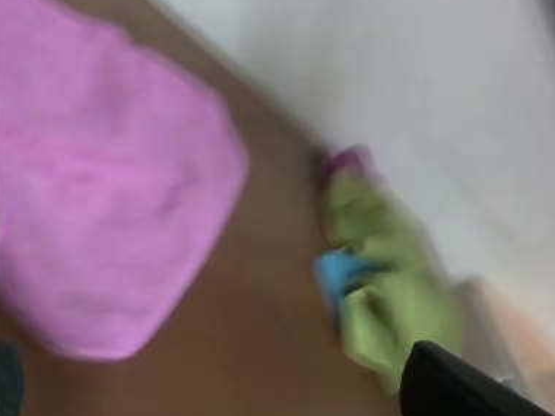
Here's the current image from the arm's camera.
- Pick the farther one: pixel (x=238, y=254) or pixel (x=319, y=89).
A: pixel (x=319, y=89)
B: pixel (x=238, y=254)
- A
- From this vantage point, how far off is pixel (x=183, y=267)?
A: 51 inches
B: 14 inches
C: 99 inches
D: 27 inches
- B
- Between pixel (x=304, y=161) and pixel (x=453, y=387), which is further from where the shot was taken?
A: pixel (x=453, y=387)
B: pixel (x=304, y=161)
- B
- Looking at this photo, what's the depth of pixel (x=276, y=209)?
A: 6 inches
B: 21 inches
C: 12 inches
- B
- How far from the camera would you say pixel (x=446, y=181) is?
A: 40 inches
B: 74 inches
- A
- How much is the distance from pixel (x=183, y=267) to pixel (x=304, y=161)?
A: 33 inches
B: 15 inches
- B
